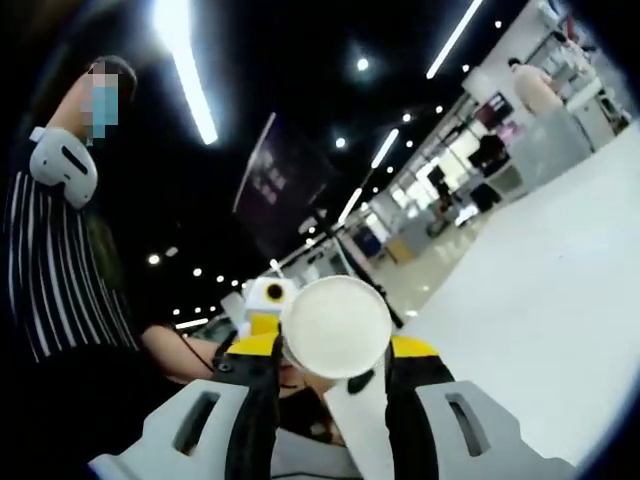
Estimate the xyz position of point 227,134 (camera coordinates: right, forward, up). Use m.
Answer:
(-1.235, 2.091, 1.318)

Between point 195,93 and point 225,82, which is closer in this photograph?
point 195,93

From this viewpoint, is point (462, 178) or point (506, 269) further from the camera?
point (462, 178)

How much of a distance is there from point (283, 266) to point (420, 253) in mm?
4010

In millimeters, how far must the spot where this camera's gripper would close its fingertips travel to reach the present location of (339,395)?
543

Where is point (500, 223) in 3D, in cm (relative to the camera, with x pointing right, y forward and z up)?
(80.8, 77.1, 9.9)

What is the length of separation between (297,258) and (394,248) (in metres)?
2.946

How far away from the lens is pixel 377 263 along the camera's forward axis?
567.2 centimetres

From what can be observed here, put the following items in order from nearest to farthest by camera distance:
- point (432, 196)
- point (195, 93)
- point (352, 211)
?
point (195, 93), point (432, 196), point (352, 211)

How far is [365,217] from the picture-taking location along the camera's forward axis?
5.699 meters

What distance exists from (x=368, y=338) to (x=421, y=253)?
5.205m

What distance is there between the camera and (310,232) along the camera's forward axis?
643.1 cm

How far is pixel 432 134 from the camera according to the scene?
4.721 meters

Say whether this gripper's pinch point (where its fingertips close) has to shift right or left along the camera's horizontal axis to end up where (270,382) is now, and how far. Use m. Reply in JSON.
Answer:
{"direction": "left", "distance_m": 0.034}

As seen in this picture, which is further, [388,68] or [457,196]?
[457,196]

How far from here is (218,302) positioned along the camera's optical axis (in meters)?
5.439

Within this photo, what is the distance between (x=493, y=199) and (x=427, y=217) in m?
1.920

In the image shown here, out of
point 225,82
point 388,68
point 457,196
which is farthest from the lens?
point 457,196

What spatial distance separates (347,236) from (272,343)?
5913mm

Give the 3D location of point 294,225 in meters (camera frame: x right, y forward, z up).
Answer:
(-0.135, 0.793, 0.071)

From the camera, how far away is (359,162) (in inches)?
186.08

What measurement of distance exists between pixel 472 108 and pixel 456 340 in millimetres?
5826

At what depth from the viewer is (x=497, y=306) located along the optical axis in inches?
14.76

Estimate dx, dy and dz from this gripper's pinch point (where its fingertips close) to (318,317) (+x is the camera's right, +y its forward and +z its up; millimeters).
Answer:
(-17, -36, 23)

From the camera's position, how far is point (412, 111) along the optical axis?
363.6 cm

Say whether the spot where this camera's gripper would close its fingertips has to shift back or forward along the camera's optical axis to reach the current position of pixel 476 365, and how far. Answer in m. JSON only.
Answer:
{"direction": "forward", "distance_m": 0.153}

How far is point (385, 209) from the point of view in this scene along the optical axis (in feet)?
17.968
